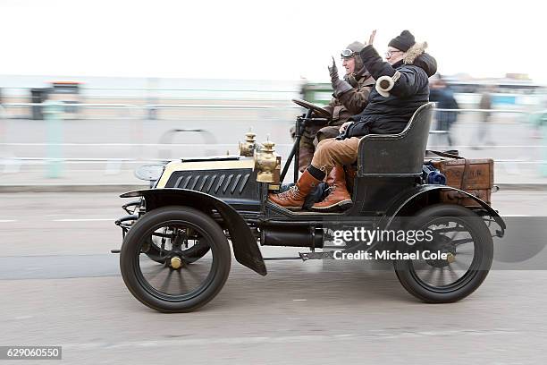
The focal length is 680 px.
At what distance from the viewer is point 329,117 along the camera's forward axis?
534 cm

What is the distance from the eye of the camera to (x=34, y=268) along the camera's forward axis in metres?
5.71

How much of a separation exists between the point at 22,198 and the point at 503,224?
21.6 ft

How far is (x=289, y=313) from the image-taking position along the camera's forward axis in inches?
184

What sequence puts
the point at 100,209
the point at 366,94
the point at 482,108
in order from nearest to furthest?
the point at 366,94 → the point at 100,209 → the point at 482,108

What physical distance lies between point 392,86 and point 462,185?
994 mm

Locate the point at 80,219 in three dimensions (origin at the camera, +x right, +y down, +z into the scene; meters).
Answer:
(-2.21, 0.43, 7.84)

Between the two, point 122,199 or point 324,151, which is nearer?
point 324,151

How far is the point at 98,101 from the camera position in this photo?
36.1 ft

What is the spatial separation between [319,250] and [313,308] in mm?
568

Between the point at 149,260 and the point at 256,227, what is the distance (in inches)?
30.4

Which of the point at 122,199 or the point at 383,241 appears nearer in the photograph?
the point at 383,241

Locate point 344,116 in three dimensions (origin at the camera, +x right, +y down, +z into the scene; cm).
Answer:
(56, -51, 534)

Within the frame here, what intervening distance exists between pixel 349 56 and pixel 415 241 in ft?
4.81

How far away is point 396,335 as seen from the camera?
4266 millimetres

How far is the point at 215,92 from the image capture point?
471 inches

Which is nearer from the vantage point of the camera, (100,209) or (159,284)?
(159,284)

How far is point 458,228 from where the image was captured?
4793mm

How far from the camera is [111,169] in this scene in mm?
10477

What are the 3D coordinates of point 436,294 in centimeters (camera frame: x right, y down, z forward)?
(115, 79, 483)

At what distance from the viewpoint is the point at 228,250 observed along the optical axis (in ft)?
14.8

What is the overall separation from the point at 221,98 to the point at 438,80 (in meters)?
3.72

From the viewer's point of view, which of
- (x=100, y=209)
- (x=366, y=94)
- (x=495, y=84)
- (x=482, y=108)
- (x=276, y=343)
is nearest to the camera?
(x=276, y=343)
